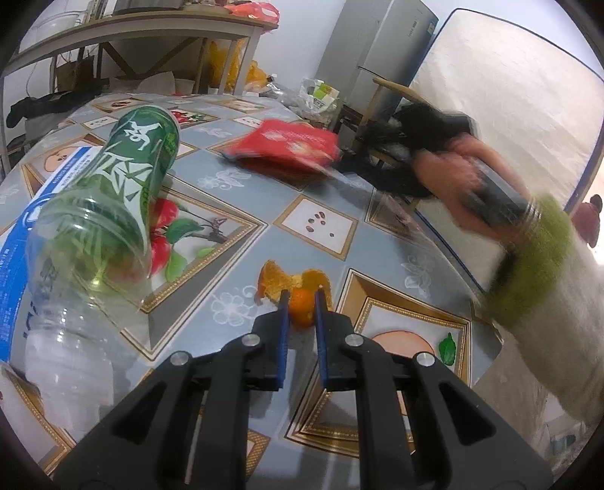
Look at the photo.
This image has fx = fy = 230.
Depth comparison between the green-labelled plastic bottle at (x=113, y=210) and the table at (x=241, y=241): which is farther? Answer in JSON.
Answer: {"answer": "table"}
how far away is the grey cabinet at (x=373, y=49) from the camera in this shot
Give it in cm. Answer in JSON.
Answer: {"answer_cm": 122.0}
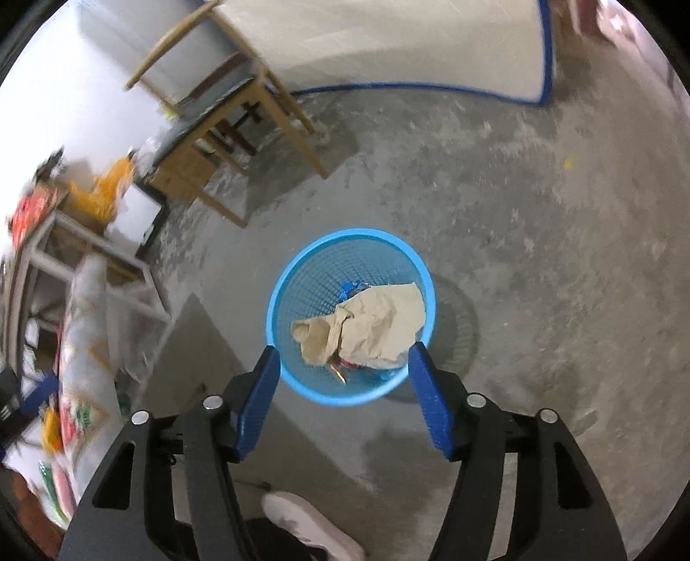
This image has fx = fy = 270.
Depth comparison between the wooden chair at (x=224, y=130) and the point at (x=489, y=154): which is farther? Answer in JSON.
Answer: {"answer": "wooden chair at (x=224, y=130)"}
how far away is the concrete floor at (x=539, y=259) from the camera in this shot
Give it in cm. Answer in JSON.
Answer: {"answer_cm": 43.4}
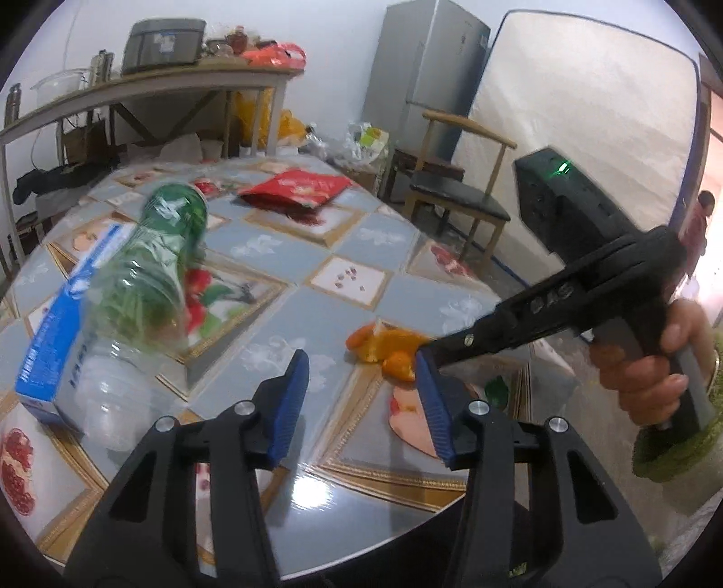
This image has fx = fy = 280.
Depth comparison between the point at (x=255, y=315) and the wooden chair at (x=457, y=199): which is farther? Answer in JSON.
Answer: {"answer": "wooden chair at (x=457, y=199)"}
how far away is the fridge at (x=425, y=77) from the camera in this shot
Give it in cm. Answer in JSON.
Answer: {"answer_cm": 138.4}
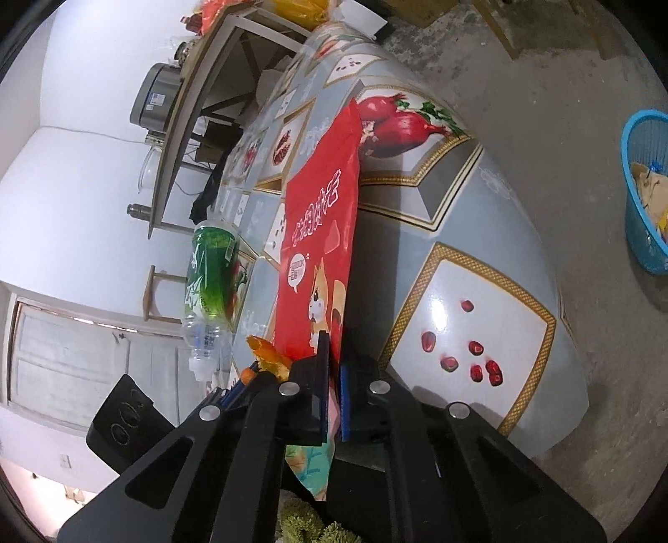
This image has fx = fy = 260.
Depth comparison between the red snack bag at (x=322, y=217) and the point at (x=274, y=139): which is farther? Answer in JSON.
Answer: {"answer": "point at (x=274, y=139)"}
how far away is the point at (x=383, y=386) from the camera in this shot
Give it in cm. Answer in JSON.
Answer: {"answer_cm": 8.2}
